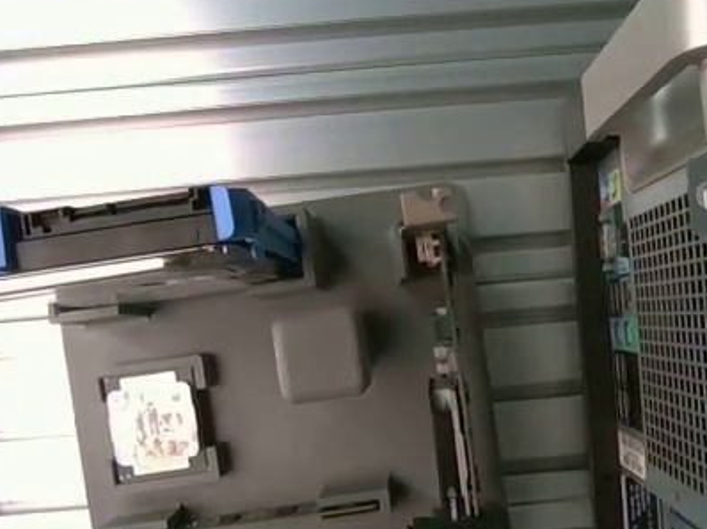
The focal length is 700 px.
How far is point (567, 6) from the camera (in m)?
0.370
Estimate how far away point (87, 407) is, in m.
0.364
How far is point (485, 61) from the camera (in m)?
0.370
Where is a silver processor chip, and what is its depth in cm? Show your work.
Location: (153, 425)
Edge pixels: (146, 376), (160, 472)
Apparent size = sqrt((160 - 146)^2 + (472 - 376)^2) = 97 px
True size ≈ 4.9 cm
Depth = focal length * true size / apparent size = 700 * 4.9 / 97 = 35.4 cm
